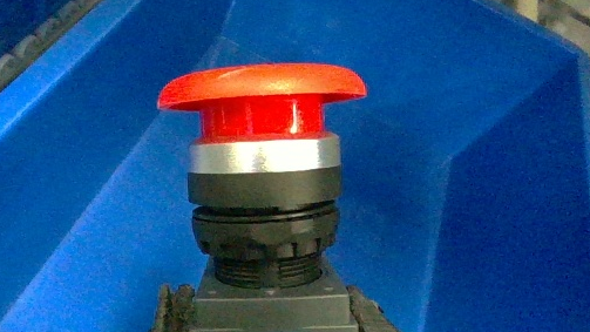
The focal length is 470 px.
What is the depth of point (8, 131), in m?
0.207
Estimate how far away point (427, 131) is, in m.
0.532
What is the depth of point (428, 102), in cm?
51.2
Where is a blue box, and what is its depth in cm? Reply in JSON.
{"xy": [22, 331], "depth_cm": 30.8}
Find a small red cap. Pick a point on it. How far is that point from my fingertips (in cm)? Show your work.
Where the fingertips would meet: at (269, 301), depth ≈ 10.0 cm
Small red cap: at (257, 102), depth ≈ 8.4 cm
Forward = object depth − fingertip depth = 8.4 − 10.0 = -1.6 cm
Right of the fingertips ≈ -0.3 cm
Down from the fingertips ≈ -3.9 cm
Straight-line distance = √(forward² + right² + down²) = √((-1.6)² + (-0.3)² + (-3.9)²) = 4.2 cm
